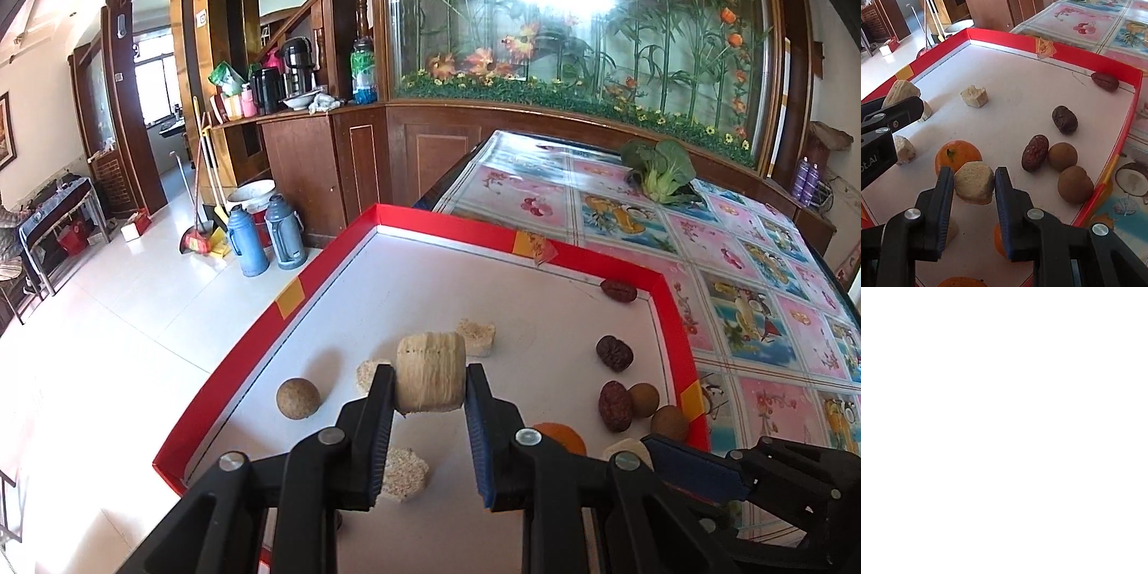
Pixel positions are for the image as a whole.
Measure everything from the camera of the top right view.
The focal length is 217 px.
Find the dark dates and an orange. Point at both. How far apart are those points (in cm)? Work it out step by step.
Dark dates: pixel (1035, 153), depth ≈ 14.8 cm
Orange: pixel (957, 157), depth ≈ 14.4 cm
Offset across the image ≈ 5.5 cm
Depth offset = 14.8 - 14.4 = 0.4 cm
Distance = sqrt(offset across the image^2 + depth offset^2) = sqrt(5.5^2 + 0.4^2) = 5.5 cm
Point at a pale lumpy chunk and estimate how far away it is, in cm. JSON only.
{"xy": [974, 183], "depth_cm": 11.4}
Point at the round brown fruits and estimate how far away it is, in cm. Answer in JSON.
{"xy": [1063, 157], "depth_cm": 13.9}
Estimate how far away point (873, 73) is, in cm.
262.2
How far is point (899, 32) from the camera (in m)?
3.332
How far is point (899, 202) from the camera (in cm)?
16.3
